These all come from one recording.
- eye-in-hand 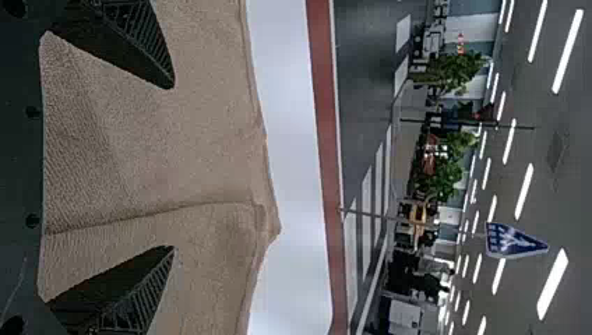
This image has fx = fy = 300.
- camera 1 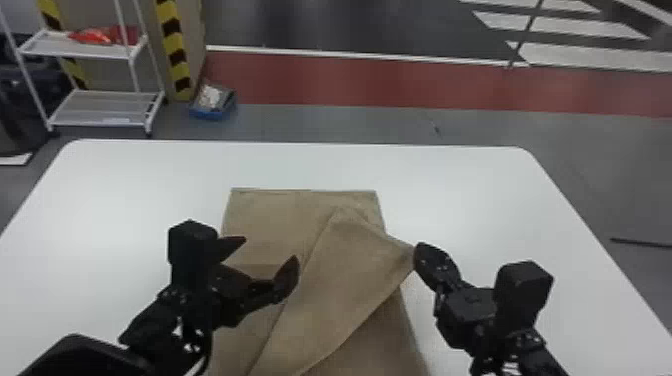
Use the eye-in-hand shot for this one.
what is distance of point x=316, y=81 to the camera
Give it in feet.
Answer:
About 8.8 feet
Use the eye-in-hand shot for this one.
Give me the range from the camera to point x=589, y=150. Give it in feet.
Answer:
About 11.9 feet
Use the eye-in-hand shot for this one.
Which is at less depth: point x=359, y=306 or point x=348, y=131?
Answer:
Point x=348, y=131
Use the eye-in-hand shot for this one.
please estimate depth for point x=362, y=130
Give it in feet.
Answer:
About 14.3 feet
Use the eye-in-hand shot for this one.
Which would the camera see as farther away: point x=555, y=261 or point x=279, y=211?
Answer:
Point x=555, y=261
